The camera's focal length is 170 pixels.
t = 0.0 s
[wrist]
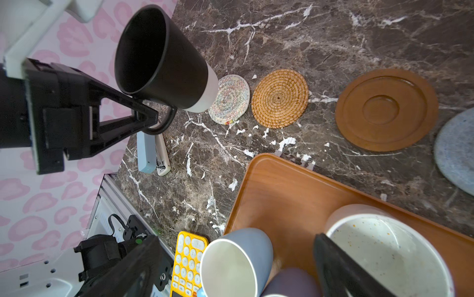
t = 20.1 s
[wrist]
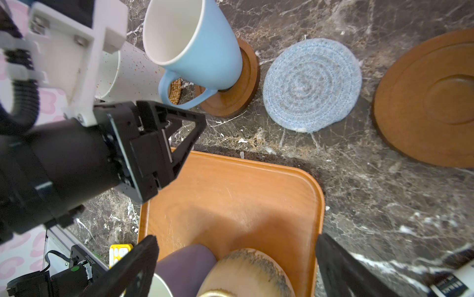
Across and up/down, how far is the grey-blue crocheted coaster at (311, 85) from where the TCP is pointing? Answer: 9.0 cm right, then 6.3 cm up.
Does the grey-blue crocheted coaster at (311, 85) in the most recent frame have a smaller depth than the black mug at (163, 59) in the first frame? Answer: No.
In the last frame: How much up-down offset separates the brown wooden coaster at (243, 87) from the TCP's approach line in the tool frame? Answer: 5.5 cm up.
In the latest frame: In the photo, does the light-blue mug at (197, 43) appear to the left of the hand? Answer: Yes.
